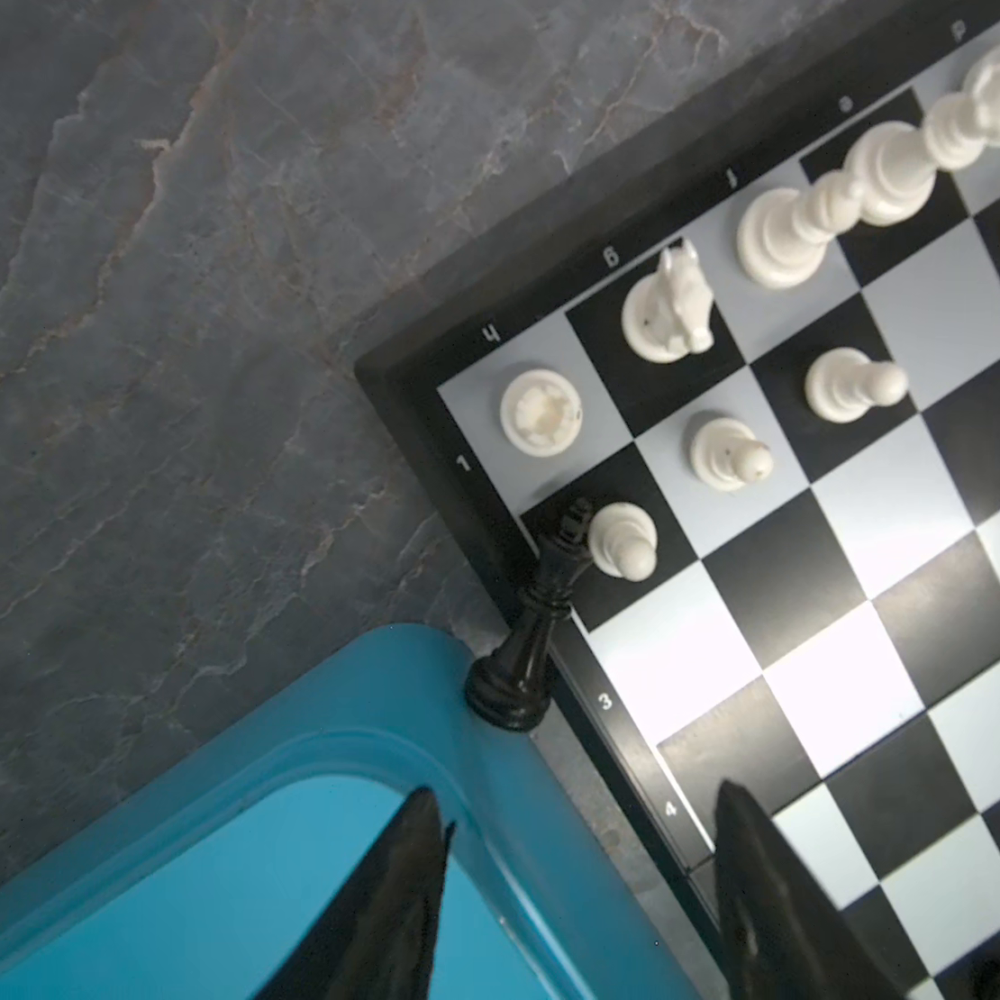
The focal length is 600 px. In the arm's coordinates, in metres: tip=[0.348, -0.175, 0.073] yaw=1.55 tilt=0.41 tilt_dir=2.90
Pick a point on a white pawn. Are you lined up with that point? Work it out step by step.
White pawn: at (850, 382)
Spot straight below the gripper: (558, 692)
Offset right in the image ≈ 0.064 m
Offset up in the image ≈ 0.066 m
Image right, in the arm's axes = (cos(yaw), sin(yaw)) = (cos(1.55), sin(1.55)) = (0.021, 1.000)
Image up, in the arm's axes = (-sin(yaw), cos(yaw)) = (-1.000, 0.021)
Move = offset right × image right + offset up × image up = 0.064 × (0.021, 1.000) + 0.066 × (-1.000, 0.021) = (-0.065, 0.065) m
New position = tip + move = (0.348, -0.175) + (-0.065, 0.065) = (0.283, -0.110) m
Distance to move = √((-0.065)² + 0.065²) = 0.092 m
Lined up (within 0.02 m)? 0.092 ≥ 0.02, so no
